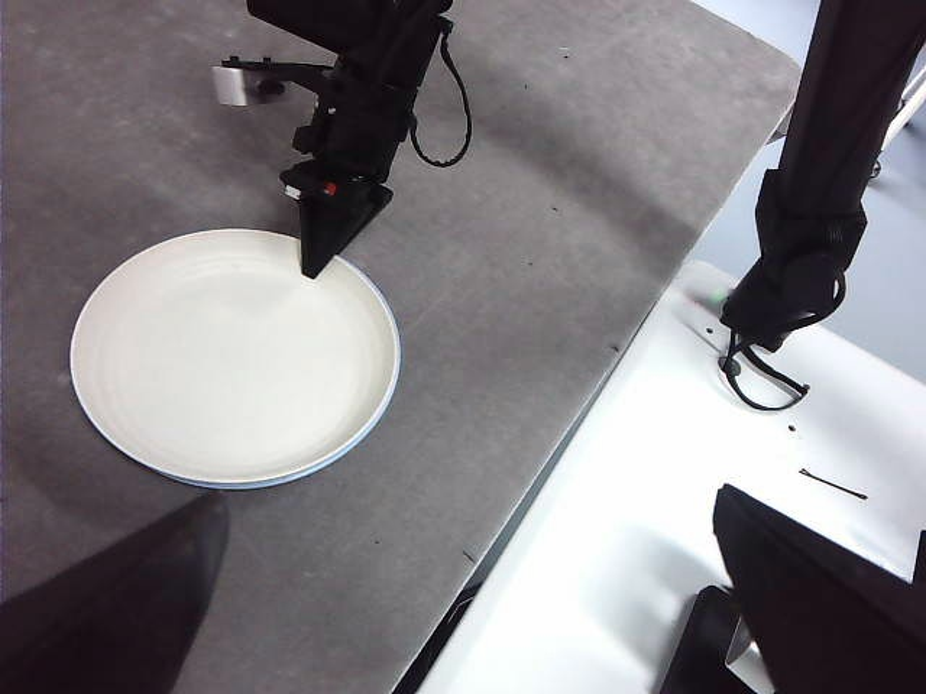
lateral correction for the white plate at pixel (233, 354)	Left.
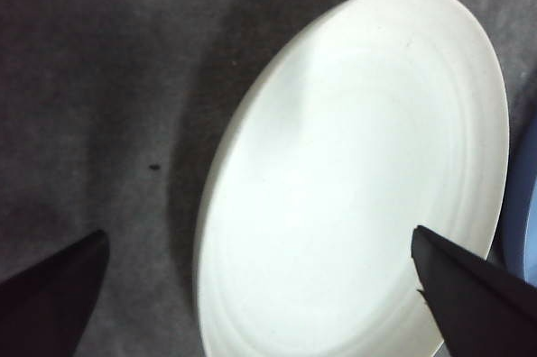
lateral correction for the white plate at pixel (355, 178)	Right.
